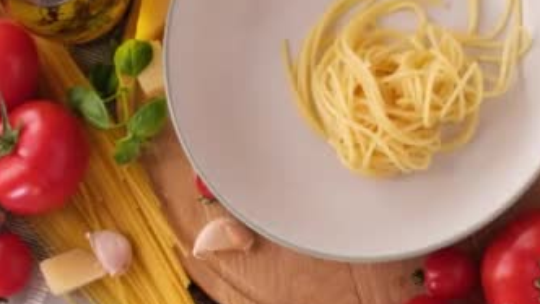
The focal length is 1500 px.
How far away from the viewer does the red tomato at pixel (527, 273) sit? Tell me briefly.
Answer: The depth of the red tomato at pixel (527, 273) is 74.7 cm.
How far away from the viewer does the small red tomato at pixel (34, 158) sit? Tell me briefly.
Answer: The depth of the small red tomato at pixel (34, 158) is 78.2 cm.
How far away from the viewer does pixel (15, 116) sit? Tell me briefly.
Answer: The depth of pixel (15, 116) is 79.8 cm.
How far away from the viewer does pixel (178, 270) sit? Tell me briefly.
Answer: The depth of pixel (178, 270) is 81.4 cm.
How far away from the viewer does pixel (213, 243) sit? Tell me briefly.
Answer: The depth of pixel (213, 243) is 79.8 cm.
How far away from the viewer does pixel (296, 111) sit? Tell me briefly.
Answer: The depth of pixel (296, 111) is 81.7 cm.
